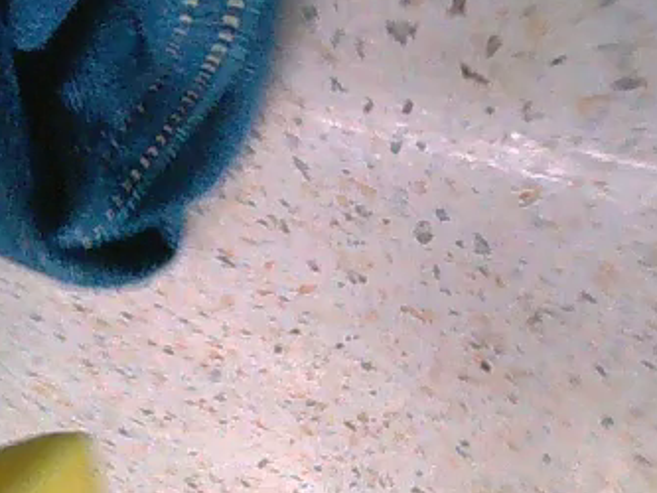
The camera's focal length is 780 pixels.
What depth would a depth sensor at the camera report for the point at <162, 387>? -> That's 19.4 cm.
Give me the range from the camera to the point at <365, 322>. -> It's 14.4 cm away.
Relative to the camera, is the point at <515, 12> farther off than the point at <287, 330>? (yes/no) -> no
Is the point at <654, 326> or the point at <614, 24> the nearer one? -> That's the point at <614, 24>.
